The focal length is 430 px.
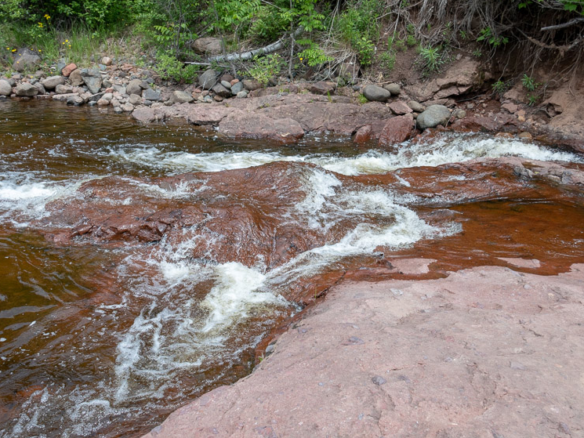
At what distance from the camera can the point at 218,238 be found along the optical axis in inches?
169

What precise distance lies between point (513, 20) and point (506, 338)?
849 cm

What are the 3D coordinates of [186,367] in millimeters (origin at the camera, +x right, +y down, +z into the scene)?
(-690, 980, 2871)

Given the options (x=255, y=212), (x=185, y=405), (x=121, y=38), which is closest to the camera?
(x=185, y=405)

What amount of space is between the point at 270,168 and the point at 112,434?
3.76 m

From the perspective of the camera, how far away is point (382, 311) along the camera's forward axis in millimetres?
2861

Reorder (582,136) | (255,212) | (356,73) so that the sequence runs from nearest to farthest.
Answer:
(255,212), (582,136), (356,73)

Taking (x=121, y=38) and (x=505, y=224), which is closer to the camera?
(x=505, y=224)

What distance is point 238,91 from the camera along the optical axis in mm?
10175

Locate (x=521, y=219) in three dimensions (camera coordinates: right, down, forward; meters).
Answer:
(2.59, 0.00, 4.65)

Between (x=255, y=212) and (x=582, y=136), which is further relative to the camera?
(x=582, y=136)

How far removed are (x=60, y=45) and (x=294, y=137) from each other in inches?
330

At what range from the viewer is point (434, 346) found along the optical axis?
2.35 m

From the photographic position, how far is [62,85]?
11.0m

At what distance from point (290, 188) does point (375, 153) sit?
2743 millimetres

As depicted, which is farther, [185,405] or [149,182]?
[149,182]

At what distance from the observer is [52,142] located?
24.0 feet

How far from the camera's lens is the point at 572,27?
25.3ft

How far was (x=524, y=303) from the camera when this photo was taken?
284 cm

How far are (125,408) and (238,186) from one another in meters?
3.23

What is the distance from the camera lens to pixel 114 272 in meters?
3.95

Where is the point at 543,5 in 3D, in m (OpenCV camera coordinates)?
(4.52, -3.83, 7.35)

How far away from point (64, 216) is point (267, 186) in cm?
224
